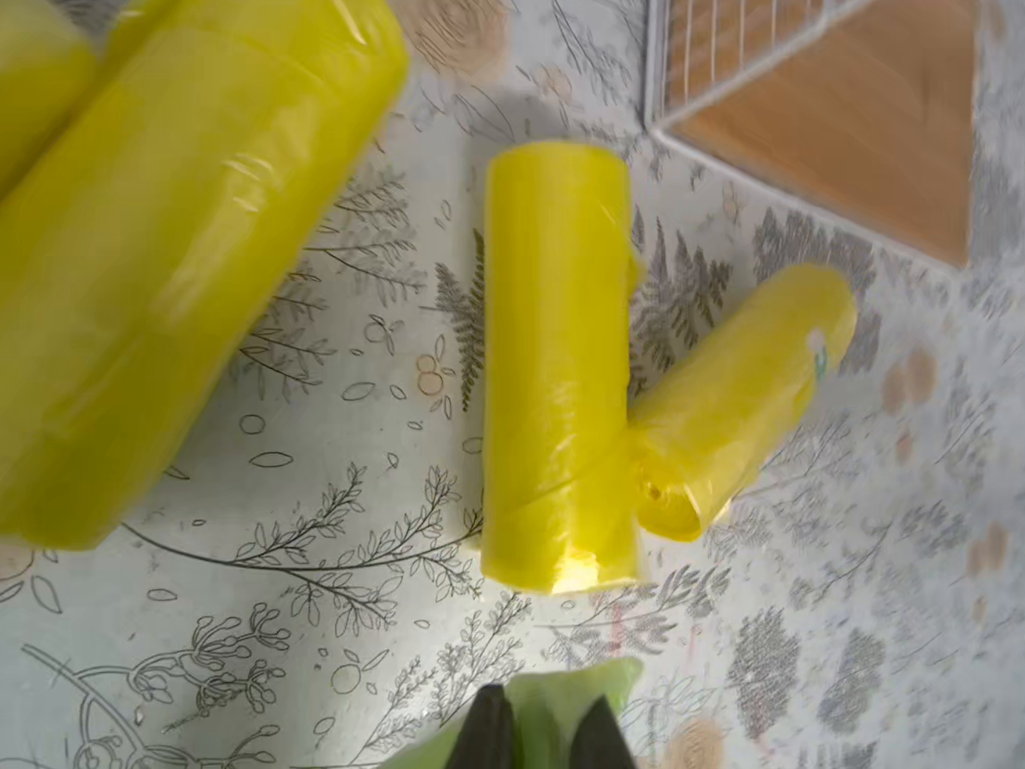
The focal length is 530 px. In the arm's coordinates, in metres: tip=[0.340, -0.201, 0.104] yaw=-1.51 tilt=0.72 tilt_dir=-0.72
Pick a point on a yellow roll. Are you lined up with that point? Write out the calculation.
Yellow roll: pixel (28, 395)
Where the gripper would land, going straight down: (379, 571)
Offset right in the image ~ -0.078 m
Offset up in the image ~ 0.053 m
Image right, in the arm's axes = (cos(yaw), sin(yaw)) = (cos(-1.51), sin(-1.51)) = (0.061, -0.998)
Image up, in the arm's axes = (-sin(yaw), cos(yaw)) = (0.998, 0.061)
Move = offset right * image right + offset up * image up = -0.078 * (0.061, -0.998) + 0.053 * (0.998, 0.061) = (0.048, 0.081) m
New position = tip + move = (0.340, -0.201) + (0.048, 0.081) = (0.388, -0.120) m
Length of the move = sqrt(0.048**2 + 0.081**2) = 0.094 m
Lined up (within 0.02 m)? 0.094 >= 0.02, so no
